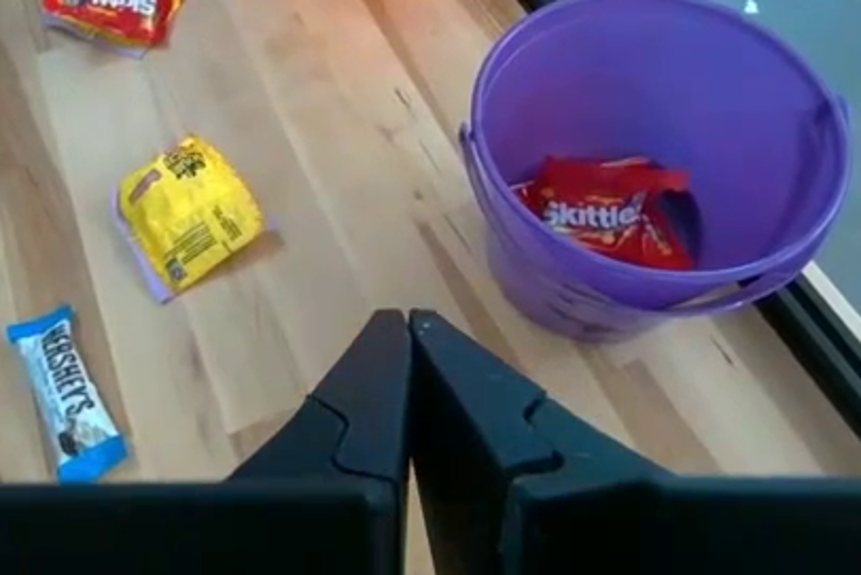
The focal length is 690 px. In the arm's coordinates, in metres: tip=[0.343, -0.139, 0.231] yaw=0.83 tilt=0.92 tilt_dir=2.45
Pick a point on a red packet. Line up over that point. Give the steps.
Red packet: at (605, 211)
Going straight down, the gripper lands at: (405, 539)
Error right in the picture ≈ 0.109 m
Error up in the picture ≈ 0.150 m
Picture right, in the arm's axes = (cos(yaw), sin(yaw)) = (cos(0.83), sin(0.83)) = (0.675, 0.738)
Picture up, in the arm's axes = (-sin(yaw), cos(yaw)) = (-0.738, 0.675)
Move = error right · picture right + error up · picture up = 0.109 · (0.675, 0.738) + 0.150 · (-0.738, 0.675) = (-0.037, 0.182) m
Goal = tip + move = (0.343, -0.139) + (-0.037, 0.182) = (0.306, 0.043) m
Distance to move = √((-0.037)² + 0.182²) = 0.186 m
Lined up before moving (within 0.02 m)? 0.186 ≥ 0.02, so no
